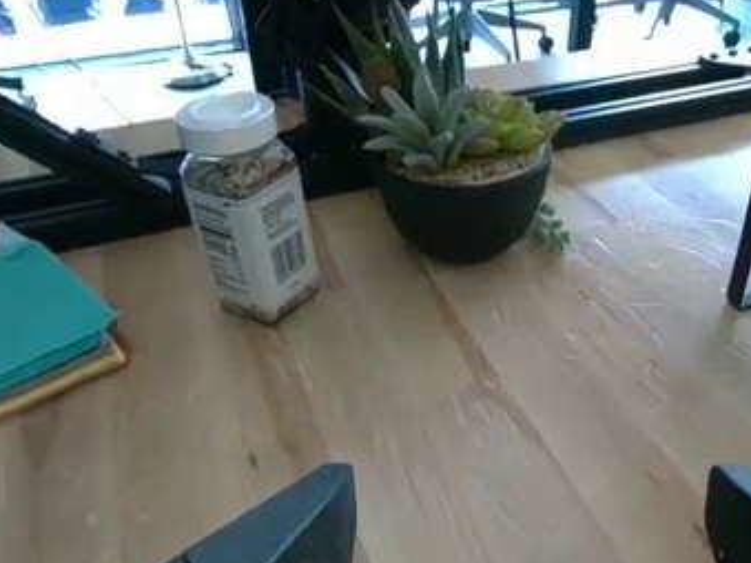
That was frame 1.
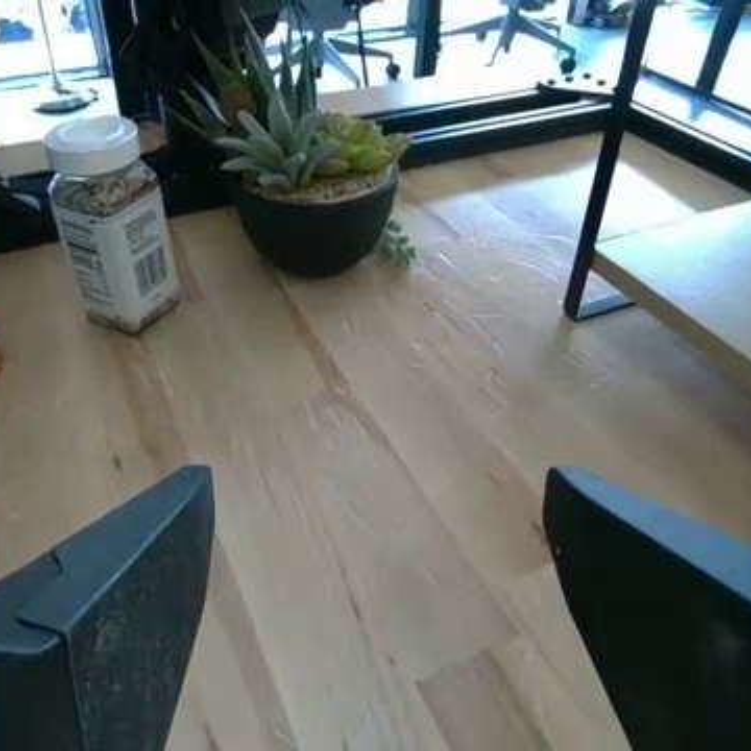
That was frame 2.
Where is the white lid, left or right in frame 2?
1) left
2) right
1)
